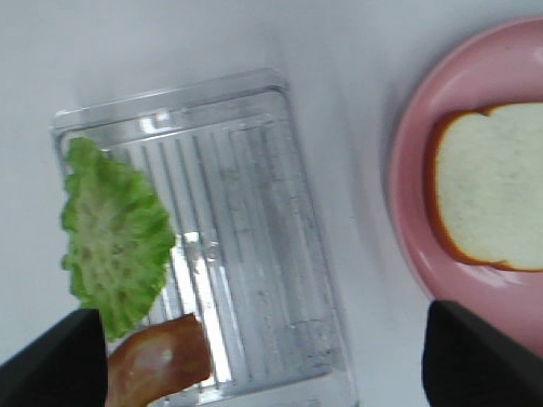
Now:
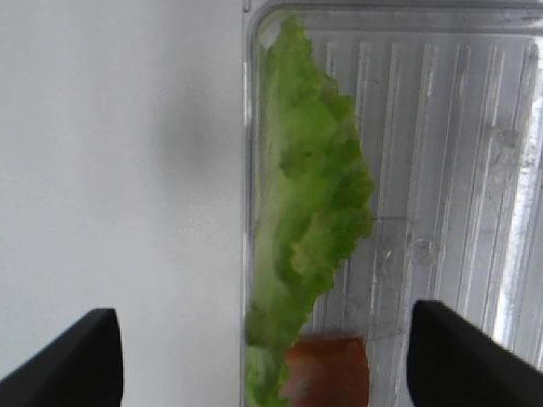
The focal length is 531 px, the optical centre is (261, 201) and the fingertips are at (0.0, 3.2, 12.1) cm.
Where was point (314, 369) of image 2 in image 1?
[170, 341]
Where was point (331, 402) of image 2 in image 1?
[185, 361]
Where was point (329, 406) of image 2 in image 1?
[185, 364]
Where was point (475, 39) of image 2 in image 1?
[197, 131]
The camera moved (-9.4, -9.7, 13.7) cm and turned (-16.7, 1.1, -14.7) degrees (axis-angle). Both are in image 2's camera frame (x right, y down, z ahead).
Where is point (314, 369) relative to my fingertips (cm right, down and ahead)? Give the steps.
In image 1: (170, 341)
Lens distortion: small
Without the rotation = (170, 341) rotated by (16.7, -1.1, 14.7) degrees = (150, 157)
Parallax in y = 157 − 369 = -212 px
Pixels from centre = 157 − 201 = -44 px
Depth = (focal length × move down − pixels from centre × move ahead) / parallax = (531 × (-9.7) − (-44) × 13.7) / (-212) = (-5150.7 − (-602.8)) / (-212) = -4547.9 / (-212) = 21.5 cm
Right of the camera = (x − centre x) × depth / focal length = (314 − 261) × 21.5 / 531 = 2.1 cm
Down from the camera = (y − centre y) × depth / focal length = (369 − 201) × 21.5 / 531 = 6.8 cm
Offset = (right, down, depth) − fingertips = (2.1, 6.8, 21.5) − (0.0, 3.2, 12.1) = (2.1, 3.6, 9.4) cm
Between the fingers? no
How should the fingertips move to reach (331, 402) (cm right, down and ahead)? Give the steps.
In image 1: (185, 361)
Lens distortion: small
Without the rotation = (185, 361) rotated by (16.7, -1.1, 14.7) degrees = (160, 179)
Parallax in y = 179 − 402 = -223 px
Pixels from centre = 179 − 201 = -22 px
Depth = (focal length × move down − pixels from centre × move ahead) / parallax = (531 × (-9.7) − (-22) × 13.7) / (-223) = (-5150.7 − (-301.4)) / (-223) = -4849.3 / (-223) = 21.7 cm
Right of the camera = (x − centre x) × depth / focal length = (331 − 261) × 21.7 / 531 = 2.9 cm
Down from the camera = (y − centre y) × depth / focal length = (402 − 201) × 21.7 / 531 = 8.2 cm
Offset = (right, down, depth) − fingertips = (2.9, 8.2, 21.7) − (0.0, 3.2, 12.1) = (2.9, 5.0, 9.6) cm
Between the fingers? no
